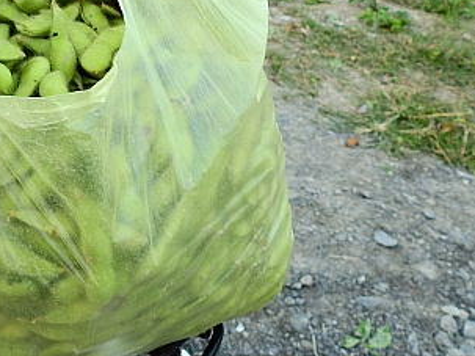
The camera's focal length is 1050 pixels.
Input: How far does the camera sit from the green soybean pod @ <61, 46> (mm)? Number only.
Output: 580
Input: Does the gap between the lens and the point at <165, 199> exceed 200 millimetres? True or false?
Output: true
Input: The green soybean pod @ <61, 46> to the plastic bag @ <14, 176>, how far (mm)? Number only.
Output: 82
